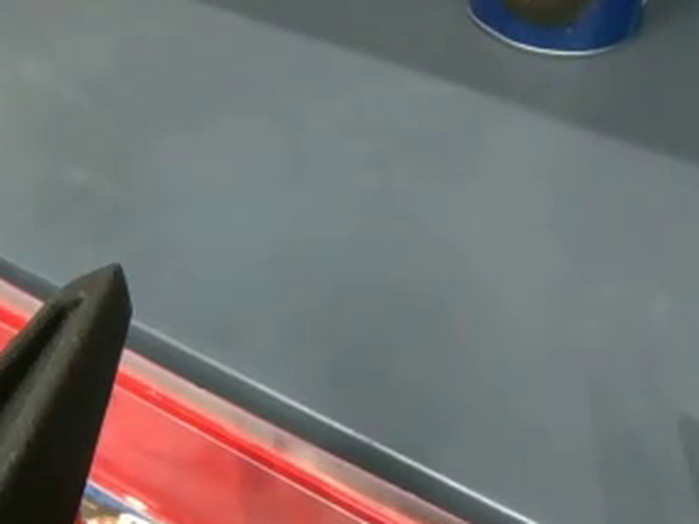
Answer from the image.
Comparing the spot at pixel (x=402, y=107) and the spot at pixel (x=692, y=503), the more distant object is the spot at pixel (x=402, y=107).
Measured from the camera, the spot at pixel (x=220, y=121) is 76.0 cm away.
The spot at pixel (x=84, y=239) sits 64.8 cm from the camera.
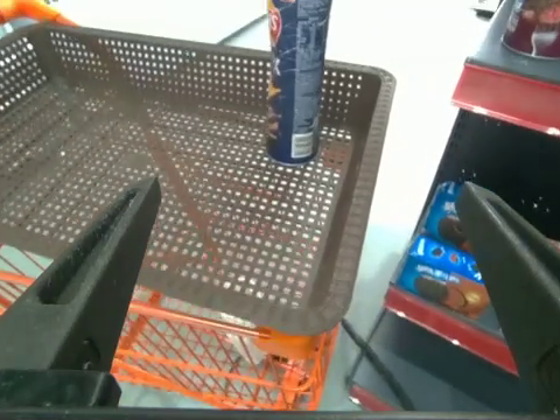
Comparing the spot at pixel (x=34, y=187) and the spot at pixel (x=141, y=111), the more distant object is the spot at pixel (x=141, y=111).
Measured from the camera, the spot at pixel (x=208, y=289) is 28.0 cm away.
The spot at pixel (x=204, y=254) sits 38.2 cm from the camera.
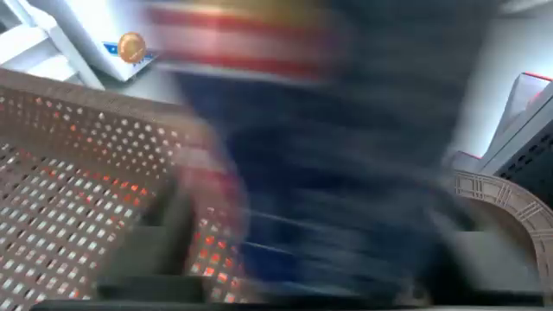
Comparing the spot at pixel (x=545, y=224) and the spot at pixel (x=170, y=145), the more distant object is the spot at pixel (x=170, y=145).
